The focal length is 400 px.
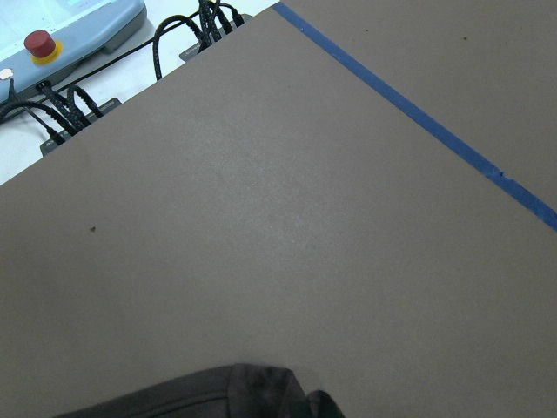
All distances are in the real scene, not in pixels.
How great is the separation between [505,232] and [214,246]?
0.564 ft

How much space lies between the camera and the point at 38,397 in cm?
22.1

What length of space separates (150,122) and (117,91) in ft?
0.581

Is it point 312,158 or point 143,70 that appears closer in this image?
point 312,158

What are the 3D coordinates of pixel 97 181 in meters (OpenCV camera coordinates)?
(-0.127, -0.018, 0.280)

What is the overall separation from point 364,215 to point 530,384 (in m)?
0.120

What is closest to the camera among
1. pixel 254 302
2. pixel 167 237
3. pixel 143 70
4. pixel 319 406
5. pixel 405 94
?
pixel 319 406

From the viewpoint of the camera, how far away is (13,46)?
466 millimetres

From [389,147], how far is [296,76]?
92 millimetres

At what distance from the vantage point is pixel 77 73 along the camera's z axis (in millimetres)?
464

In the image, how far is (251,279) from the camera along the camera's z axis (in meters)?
0.237

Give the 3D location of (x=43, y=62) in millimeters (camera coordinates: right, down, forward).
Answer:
(-258, -159, 438)

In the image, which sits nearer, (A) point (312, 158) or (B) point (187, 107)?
(A) point (312, 158)

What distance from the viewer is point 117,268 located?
0.250 m

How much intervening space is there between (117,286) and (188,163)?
0.093 metres

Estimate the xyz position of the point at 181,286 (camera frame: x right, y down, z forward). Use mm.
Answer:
(-58, 47, 240)

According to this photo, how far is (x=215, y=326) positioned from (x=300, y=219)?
3.19 inches

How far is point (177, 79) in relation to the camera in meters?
0.314

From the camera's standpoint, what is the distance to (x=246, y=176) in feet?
0.883

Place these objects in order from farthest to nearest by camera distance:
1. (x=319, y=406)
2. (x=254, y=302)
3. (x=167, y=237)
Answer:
(x=167, y=237) → (x=254, y=302) → (x=319, y=406)

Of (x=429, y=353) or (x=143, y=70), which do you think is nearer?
(x=429, y=353)

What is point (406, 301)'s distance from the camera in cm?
22.2

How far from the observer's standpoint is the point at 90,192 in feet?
0.907
